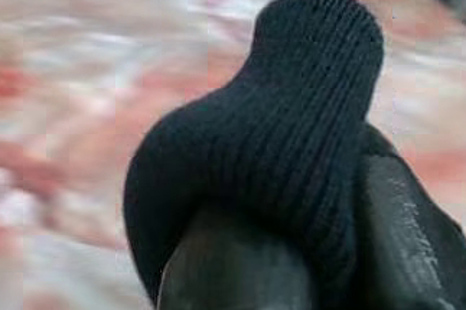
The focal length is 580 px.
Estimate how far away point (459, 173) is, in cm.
29.6
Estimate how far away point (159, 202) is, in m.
0.073
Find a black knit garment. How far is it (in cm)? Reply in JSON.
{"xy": [267, 146], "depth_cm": 6.5}
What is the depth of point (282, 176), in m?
0.063
